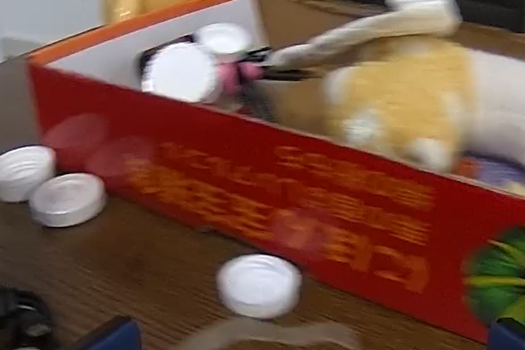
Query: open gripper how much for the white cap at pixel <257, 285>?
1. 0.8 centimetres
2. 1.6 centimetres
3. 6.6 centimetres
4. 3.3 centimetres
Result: 4
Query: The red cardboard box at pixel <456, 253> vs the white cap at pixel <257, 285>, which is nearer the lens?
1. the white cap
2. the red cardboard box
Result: 2
